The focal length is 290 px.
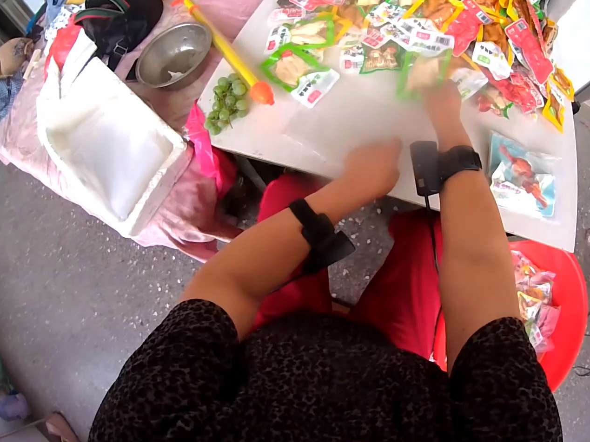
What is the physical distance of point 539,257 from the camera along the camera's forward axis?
76.3 centimetres

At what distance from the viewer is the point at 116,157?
1.498 ft

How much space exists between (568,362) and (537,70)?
1.005 metres

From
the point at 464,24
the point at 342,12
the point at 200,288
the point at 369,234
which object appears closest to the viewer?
the point at 200,288

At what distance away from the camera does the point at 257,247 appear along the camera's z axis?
12.08 inches

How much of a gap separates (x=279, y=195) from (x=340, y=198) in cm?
15.8

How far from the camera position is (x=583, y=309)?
57.4 cm

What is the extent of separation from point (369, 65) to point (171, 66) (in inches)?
17.76

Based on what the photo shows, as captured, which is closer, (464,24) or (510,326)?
(510,326)

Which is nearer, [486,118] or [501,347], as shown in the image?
[501,347]

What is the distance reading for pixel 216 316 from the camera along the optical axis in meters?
0.243

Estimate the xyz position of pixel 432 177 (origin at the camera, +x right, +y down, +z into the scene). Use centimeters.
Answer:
(17.0, -5.4, 32.2)

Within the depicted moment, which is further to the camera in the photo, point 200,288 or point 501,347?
point 200,288

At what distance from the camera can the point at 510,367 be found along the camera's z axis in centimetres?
15.6

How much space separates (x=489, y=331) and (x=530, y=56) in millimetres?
537

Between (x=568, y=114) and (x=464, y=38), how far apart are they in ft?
1.131

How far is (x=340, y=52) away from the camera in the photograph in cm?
46.3

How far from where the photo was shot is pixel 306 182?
1.612ft

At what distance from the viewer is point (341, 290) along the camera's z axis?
0.866m

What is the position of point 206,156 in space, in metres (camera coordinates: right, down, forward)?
(-0.156, -0.109, 0.470)

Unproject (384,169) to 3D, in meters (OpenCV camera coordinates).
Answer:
(0.122, -0.071, 0.376)

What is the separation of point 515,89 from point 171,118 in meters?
0.709

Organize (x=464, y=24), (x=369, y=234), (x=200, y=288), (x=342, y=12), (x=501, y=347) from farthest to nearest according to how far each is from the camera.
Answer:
(x=369, y=234) > (x=342, y=12) > (x=464, y=24) > (x=200, y=288) > (x=501, y=347)
